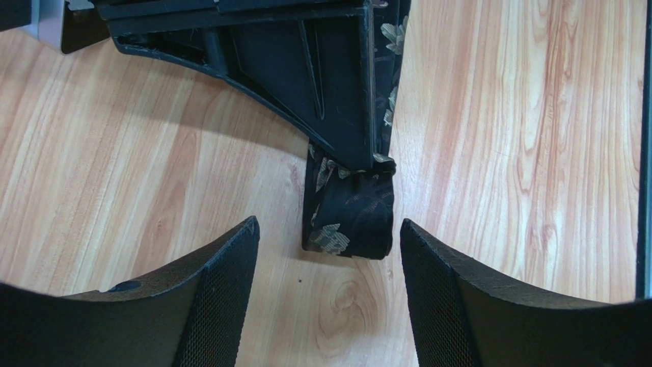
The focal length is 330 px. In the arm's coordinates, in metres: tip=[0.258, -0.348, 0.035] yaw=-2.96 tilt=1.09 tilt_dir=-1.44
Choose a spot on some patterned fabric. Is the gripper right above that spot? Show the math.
Patterned fabric: at (349, 195)
Where the gripper would land: (328, 229)
Gap right in the picture ≈ 0.010 m
Gap up in the picture ≈ 0.015 m
Picture right, in the arm's axes = (cos(yaw), sin(yaw)) = (cos(-2.96), sin(-2.96)) = (-0.984, -0.181)
Picture up, in the arm's axes = (-sin(yaw), cos(yaw)) = (0.181, -0.984)
Move = gap right * picture right + gap up * picture up = 0.010 * (-0.984, -0.181) + 0.015 * (0.181, -0.984) = (-0.007, -0.017) m
New position = tip + move = (0.258, -0.348) + (-0.007, -0.017) = (0.251, -0.365) m
Length of the move = sqrt((-0.007)^2 + (-0.017)^2) = 0.018 m
Lined up (within 0.02 m)? 0.018 < 0.02, so yes
